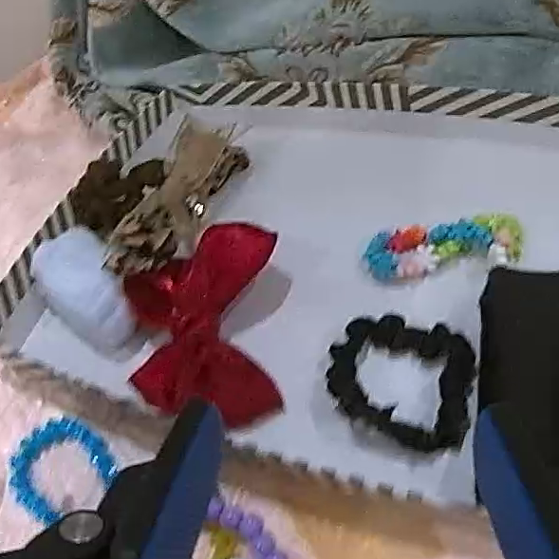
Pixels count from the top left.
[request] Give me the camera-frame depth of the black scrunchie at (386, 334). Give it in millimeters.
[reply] The black scrunchie at (386, 334) sits about 251 mm away.
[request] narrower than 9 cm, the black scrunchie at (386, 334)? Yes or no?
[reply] Yes.
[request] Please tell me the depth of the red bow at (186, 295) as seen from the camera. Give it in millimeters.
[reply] The depth is 267 mm.
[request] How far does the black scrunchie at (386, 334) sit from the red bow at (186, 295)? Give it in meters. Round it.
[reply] Just about 0.10 m.
